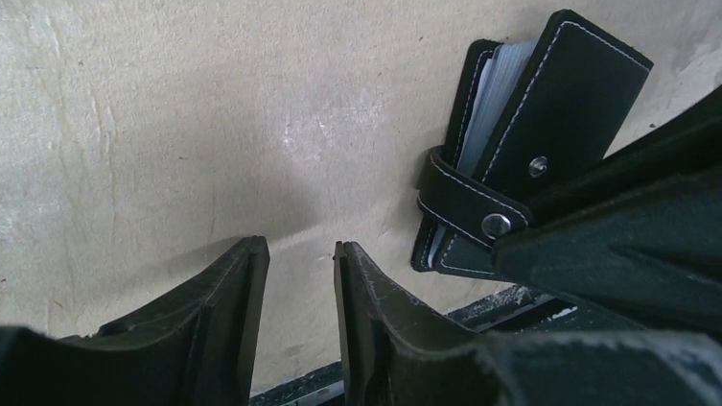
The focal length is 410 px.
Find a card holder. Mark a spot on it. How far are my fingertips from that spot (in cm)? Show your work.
Where the fingertips would meet: pixel (299, 247), depth ~ 14.8 cm
Card holder: pixel (582, 79), depth ~ 15.0 cm
Ahead = object depth - fingertip depth = 15.0 - 14.8 = 0.2 cm
Right of the fingertips ~ 10.4 cm
Down from the fingertips ~ -6.1 cm
Straight-line distance = sqrt(ahead**2 + right**2 + down**2) = sqrt(0.2**2 + 10.4**2 + (-6.1)**2) = 12.1 cm
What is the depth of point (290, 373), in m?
0.193
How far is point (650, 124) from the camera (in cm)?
21.5
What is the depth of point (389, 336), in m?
0.067
